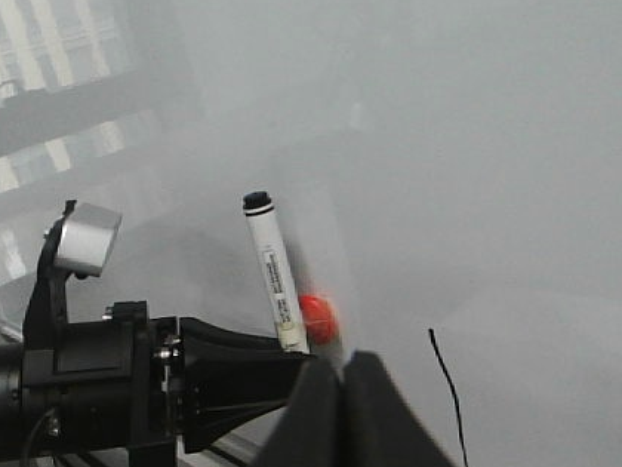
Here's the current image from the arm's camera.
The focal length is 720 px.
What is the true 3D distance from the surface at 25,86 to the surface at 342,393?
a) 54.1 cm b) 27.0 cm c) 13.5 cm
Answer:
a
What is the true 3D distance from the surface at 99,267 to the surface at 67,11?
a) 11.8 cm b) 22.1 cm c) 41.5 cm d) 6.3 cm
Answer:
b
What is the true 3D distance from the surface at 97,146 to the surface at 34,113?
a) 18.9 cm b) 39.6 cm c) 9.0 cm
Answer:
c
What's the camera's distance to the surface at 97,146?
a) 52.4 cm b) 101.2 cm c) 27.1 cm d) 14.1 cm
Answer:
a
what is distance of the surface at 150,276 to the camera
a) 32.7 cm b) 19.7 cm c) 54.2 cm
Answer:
c
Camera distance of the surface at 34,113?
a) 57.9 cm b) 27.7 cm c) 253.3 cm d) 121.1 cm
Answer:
a
